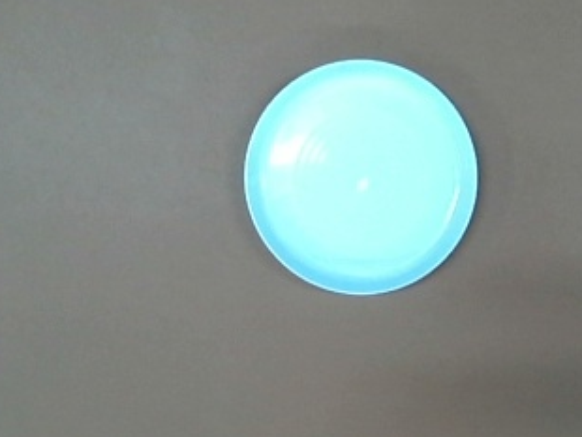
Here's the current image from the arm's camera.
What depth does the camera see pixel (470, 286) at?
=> Looks like 593 mm.
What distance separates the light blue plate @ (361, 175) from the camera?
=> Somewhere near 593 mm.
